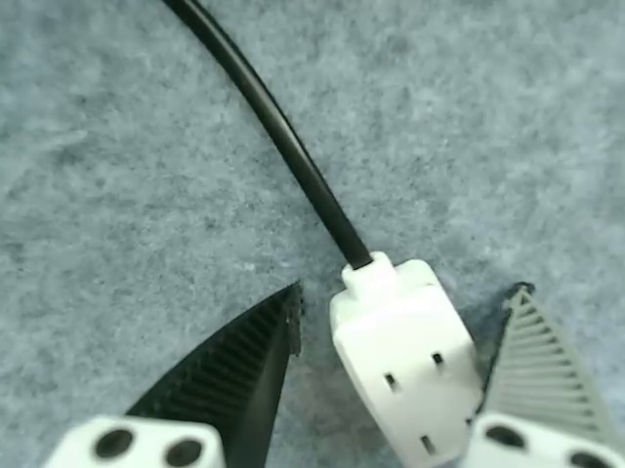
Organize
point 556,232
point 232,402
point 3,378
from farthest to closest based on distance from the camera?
point 3,378
point 556,232
point 232,402

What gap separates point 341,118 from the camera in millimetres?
99

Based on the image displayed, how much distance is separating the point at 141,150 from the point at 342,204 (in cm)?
4.9

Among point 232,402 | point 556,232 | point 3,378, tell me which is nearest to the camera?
point 232,402

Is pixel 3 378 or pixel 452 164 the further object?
pixel 3 378

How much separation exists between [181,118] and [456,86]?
6.2cm

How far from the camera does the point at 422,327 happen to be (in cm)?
10.0

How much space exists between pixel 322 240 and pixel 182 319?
45 millimetres

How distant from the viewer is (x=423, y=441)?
4.34 inches

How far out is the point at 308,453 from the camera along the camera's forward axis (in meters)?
0.138

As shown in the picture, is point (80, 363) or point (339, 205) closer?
point (339, 205)

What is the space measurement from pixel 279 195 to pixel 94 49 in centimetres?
5.1

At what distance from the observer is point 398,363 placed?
103 millimetres

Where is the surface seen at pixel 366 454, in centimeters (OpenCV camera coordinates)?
(1.7, 6.9, 13.8)

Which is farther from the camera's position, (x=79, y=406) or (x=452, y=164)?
(x=79, y=406)

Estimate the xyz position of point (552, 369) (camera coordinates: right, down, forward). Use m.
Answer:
(0.048, 0.027, 0.089)

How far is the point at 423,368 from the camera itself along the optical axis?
10.2 cm

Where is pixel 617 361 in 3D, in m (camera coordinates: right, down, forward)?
(0.085, 0.035, 0.122)

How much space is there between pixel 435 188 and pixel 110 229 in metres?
0.081

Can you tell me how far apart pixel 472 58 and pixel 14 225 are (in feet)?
0.382

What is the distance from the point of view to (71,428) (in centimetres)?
13.7

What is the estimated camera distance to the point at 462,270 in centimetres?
11.3

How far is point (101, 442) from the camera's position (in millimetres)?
74
